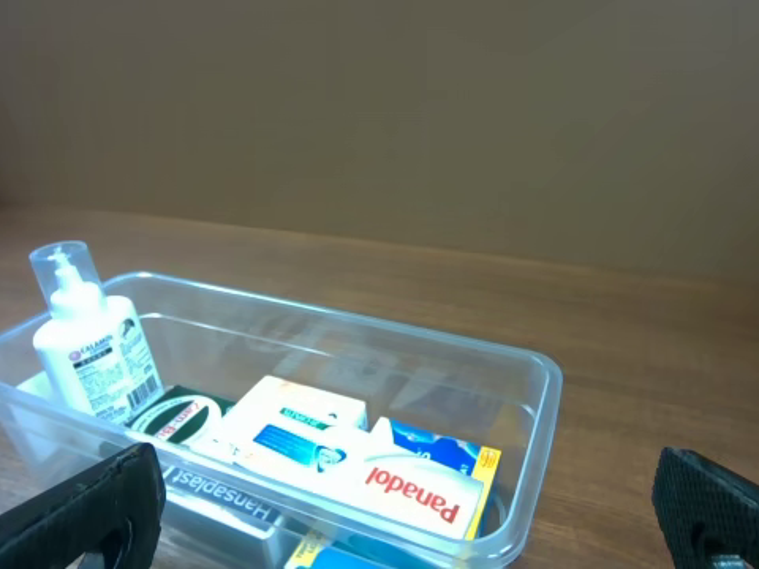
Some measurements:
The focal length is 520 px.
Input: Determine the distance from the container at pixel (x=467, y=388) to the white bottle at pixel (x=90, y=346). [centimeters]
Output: 22.9 cm
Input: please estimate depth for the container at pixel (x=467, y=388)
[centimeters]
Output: 31.3 cm
